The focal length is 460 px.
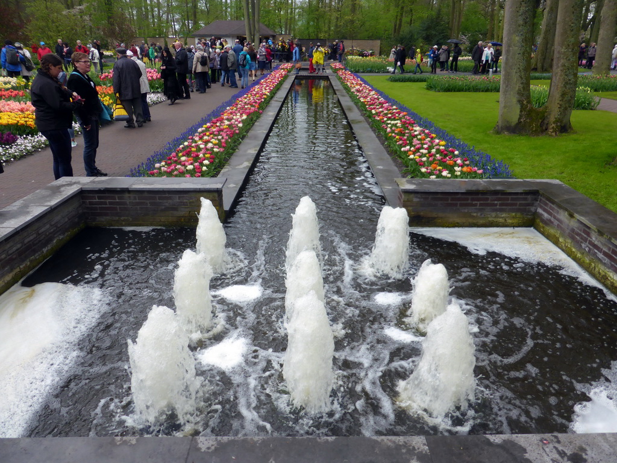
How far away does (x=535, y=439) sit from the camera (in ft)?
7.32

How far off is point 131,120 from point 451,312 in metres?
10.9

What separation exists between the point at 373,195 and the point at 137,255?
11.7 ft

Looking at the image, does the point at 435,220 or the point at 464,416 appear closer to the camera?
the point at 464,416

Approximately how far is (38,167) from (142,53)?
2474 centimetres

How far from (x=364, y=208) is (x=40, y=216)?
13.0 ft

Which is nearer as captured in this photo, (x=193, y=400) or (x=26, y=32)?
(x=193, y=400)

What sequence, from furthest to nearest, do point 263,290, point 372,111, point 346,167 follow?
point 372,111
point 346,167
point 263,290

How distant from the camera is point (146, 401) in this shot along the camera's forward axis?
287cm

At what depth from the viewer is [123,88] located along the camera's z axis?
10625 millimetres

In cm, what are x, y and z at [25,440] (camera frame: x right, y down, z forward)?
(-136, 101, 221)

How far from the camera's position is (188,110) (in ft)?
47.3

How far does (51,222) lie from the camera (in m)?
5.09

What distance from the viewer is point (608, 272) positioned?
14.3 ft

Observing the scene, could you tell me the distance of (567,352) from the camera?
3.50 meters

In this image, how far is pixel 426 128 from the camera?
32.6 ft

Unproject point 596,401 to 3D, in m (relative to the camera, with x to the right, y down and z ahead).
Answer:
(1.88, 1.11, 3.00)

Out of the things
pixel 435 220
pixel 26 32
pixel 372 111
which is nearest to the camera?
pixel 435 220

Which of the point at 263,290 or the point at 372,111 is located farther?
the point at 372,111

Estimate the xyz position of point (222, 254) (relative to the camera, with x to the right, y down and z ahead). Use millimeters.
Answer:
(-918, 241, 4922)

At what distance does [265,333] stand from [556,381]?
215cm

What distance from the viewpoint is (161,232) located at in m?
5.70

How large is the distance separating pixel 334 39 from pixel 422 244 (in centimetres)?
5479
